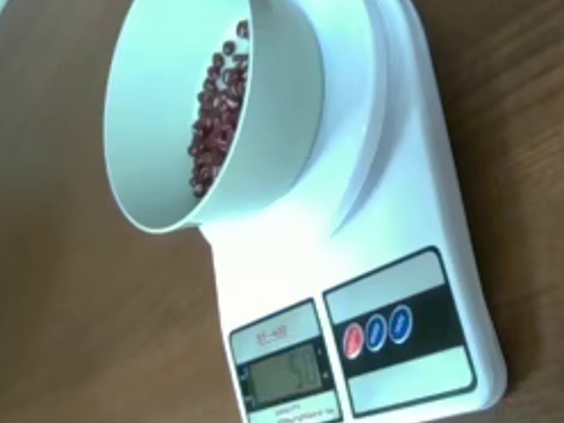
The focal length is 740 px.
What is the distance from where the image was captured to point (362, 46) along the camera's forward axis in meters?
0.298

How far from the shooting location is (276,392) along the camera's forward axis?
34.8 centimetres

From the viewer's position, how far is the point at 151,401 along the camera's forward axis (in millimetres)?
480

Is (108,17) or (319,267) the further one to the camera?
(108,17)

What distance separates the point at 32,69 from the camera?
0.719m

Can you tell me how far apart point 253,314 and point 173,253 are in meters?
0.128

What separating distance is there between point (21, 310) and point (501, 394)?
52.2cm

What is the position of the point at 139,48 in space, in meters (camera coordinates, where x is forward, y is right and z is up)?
(0.361, -0.066, 0.076)

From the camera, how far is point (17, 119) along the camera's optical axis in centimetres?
74.0

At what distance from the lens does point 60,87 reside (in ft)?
2.154

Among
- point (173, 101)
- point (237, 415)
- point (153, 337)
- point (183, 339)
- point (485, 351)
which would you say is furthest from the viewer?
point (153, 337)

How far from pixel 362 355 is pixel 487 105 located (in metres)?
0.114

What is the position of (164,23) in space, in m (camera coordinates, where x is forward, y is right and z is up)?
(0.357, -0.054, 0.087)

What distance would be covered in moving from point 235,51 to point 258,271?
0.106 m

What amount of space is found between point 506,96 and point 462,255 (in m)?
0.065

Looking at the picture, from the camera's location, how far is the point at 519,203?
0.896ft

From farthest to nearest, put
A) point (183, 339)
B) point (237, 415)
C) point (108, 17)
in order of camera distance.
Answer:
point (108, 17) > point (183, 339) > point (237, 415)

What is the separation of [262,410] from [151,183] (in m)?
0.121

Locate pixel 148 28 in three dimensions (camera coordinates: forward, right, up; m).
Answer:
(0.357, -0.061, 0.085)

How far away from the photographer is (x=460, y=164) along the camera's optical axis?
298mm

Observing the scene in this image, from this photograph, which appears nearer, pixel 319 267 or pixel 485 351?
pixel 485 351

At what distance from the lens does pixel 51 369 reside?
0.614 meters

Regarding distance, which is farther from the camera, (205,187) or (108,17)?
(108,17)
